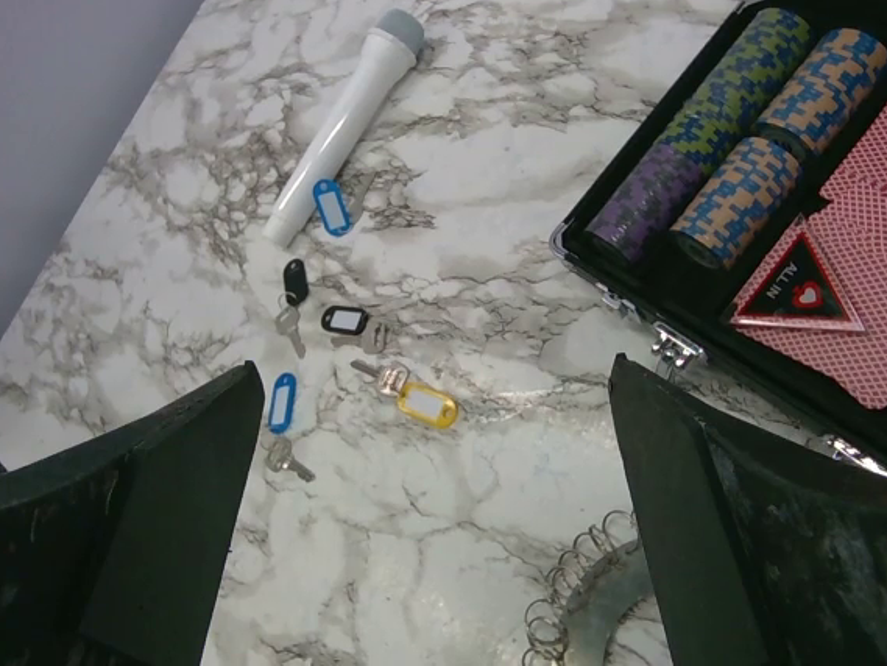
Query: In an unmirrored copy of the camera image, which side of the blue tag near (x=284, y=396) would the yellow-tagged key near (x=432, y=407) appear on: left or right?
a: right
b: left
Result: a
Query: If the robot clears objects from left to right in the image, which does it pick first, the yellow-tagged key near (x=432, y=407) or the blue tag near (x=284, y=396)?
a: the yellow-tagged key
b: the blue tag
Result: b
